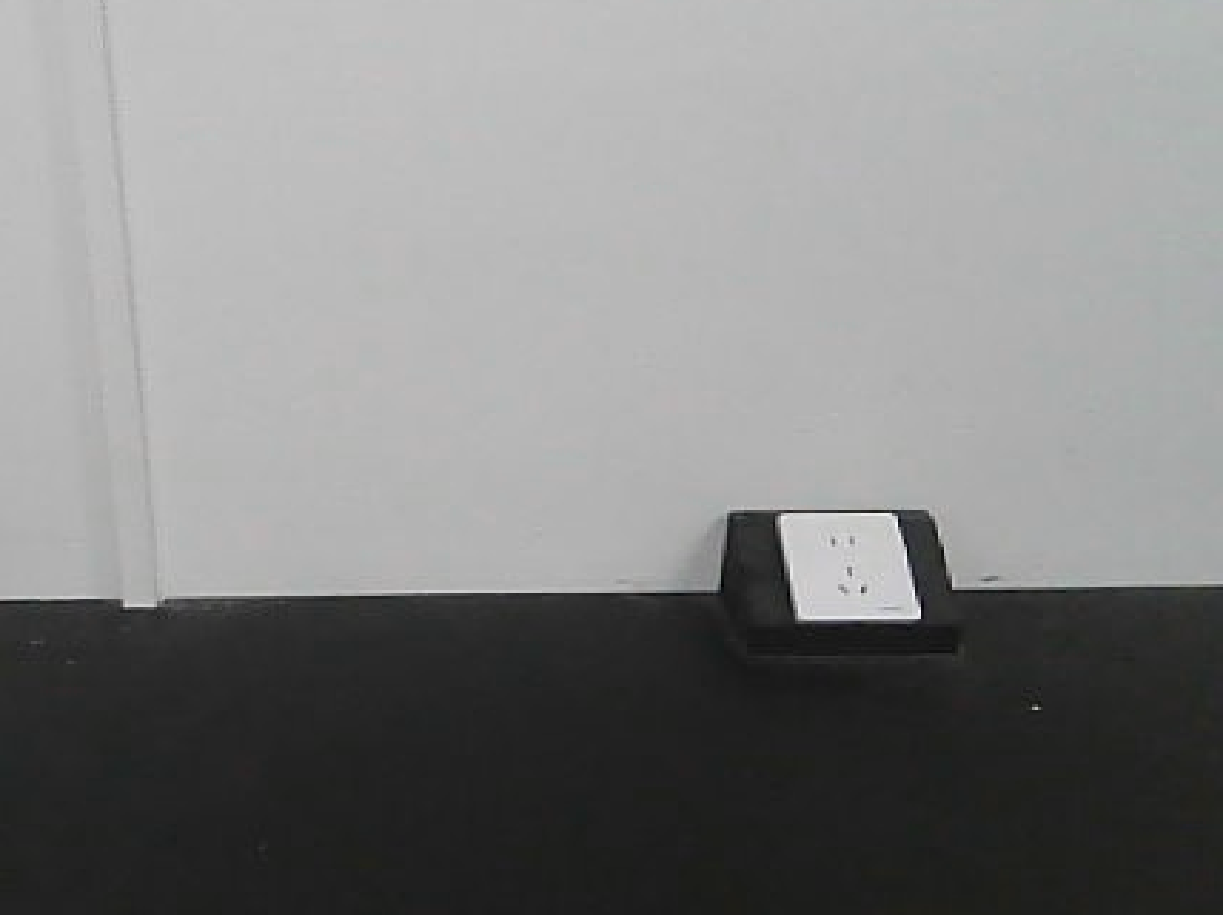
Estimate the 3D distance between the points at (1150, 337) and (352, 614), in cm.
59.6
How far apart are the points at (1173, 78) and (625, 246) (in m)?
0.363
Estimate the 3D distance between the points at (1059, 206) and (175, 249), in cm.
59.6
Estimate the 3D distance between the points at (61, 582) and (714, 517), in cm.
48.5
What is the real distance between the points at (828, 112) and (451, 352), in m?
0.293
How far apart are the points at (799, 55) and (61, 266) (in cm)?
50.2
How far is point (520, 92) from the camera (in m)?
0.902
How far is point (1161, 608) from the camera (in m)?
1.026
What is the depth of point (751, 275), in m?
0.953
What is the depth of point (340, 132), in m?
0.911
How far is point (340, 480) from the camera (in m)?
1.019
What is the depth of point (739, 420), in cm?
99.7
